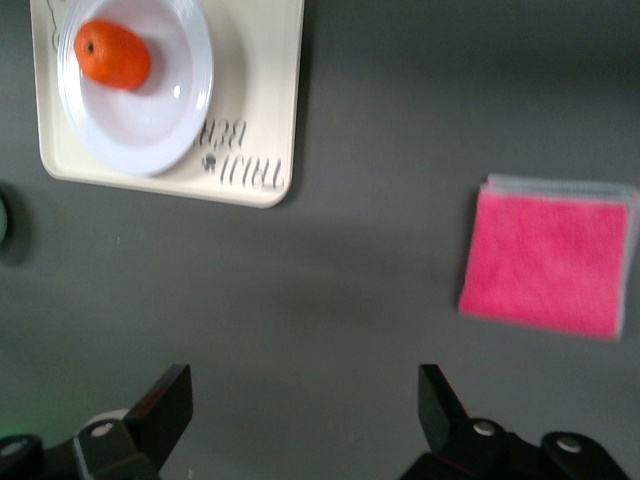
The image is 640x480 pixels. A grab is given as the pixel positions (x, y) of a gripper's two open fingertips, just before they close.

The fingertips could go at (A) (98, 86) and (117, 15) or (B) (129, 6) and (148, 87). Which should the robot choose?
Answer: A

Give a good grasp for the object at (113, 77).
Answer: [[107, 96], [120, 14]]

